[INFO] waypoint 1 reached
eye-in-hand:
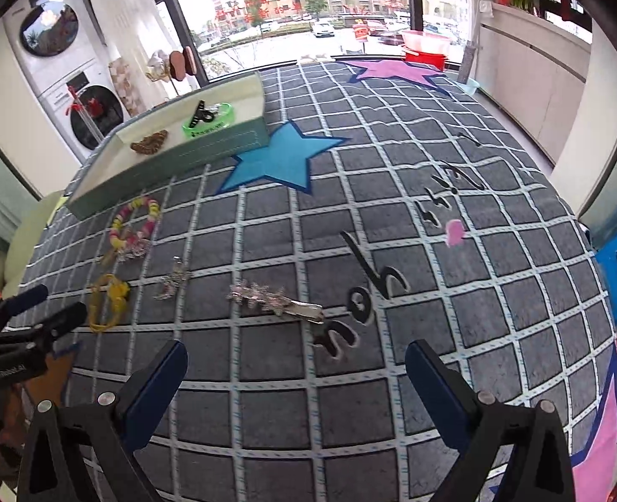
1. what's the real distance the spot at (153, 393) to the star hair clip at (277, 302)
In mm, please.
89
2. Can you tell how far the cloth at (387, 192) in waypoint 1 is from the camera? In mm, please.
193
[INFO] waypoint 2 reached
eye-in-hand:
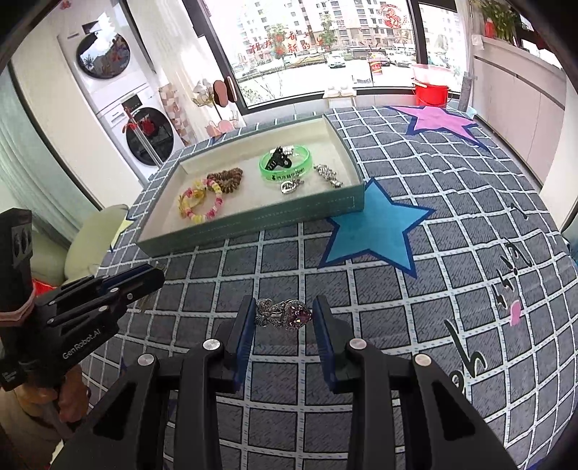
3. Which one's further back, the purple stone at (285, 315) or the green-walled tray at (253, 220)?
green-walled tray
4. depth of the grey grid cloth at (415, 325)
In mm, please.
140
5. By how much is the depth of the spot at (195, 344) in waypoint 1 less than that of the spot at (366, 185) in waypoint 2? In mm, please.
100
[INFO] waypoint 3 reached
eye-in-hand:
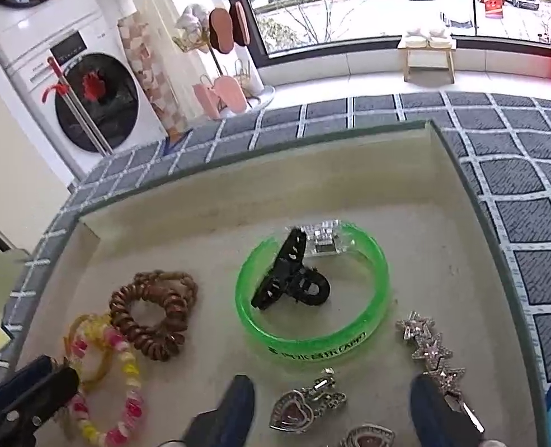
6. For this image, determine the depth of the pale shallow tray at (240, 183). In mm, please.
230
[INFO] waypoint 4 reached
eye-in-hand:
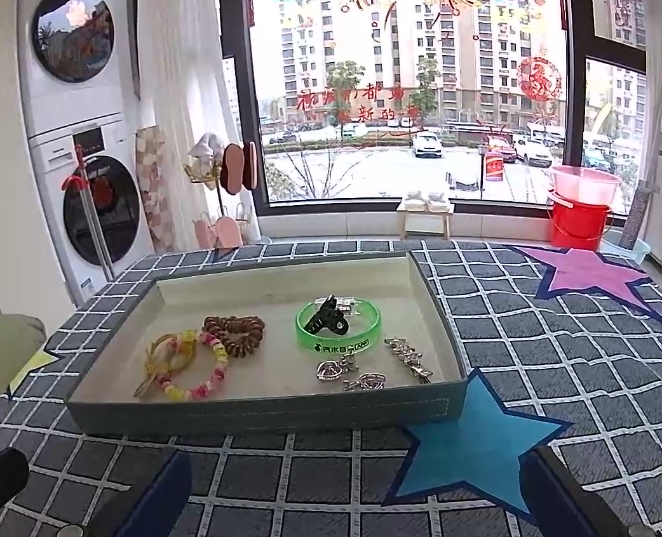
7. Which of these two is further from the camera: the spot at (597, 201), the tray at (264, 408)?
spot at (597, 201)
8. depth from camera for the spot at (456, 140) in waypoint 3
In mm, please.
223
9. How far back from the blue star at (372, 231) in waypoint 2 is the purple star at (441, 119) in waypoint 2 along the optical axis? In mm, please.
98
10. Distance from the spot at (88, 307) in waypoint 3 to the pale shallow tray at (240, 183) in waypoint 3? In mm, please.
144
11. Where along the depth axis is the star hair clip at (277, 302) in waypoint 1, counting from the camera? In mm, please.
147
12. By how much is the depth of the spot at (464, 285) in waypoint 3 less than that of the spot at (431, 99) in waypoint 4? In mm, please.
1731
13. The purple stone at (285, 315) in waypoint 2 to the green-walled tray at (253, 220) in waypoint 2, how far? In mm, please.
127
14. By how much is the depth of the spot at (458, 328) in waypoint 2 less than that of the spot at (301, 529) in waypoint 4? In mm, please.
47
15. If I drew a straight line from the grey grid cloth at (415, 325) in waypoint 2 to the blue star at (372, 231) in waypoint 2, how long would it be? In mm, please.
100
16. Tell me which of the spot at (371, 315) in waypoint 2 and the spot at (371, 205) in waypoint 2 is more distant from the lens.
spot at (371, 205) in waypoint 2
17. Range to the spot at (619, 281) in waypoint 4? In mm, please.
391
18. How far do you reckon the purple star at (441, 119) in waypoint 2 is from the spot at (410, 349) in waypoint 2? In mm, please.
429
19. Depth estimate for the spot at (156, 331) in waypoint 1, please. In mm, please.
152
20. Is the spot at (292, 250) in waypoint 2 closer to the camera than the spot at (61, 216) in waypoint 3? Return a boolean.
true
